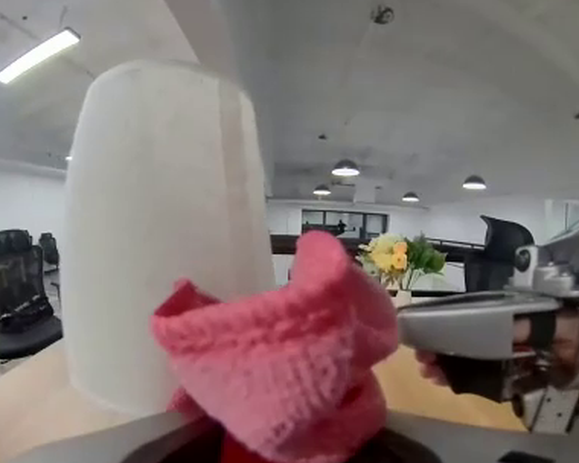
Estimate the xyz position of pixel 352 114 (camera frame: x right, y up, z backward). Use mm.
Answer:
(1190, 2232, -4279)

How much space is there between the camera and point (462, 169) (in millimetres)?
5319

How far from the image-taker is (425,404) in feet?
1.037

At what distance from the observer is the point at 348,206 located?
6.637 metres

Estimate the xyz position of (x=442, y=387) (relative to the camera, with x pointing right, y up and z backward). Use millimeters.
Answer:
(327, -303, -359)

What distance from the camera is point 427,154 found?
5.318m

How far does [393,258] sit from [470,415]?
1.418 ft

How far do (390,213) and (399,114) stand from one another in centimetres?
315.6

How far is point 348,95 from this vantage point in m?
3.716

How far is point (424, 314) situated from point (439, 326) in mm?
11

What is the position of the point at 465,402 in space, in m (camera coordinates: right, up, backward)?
(0.351, -0.305, -0.305)

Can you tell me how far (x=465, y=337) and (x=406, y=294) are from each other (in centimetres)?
63.9

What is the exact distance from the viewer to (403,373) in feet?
1.370

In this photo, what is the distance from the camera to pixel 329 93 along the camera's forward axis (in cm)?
372.7

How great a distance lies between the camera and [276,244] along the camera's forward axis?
0.936m

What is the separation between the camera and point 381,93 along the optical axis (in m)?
3.543
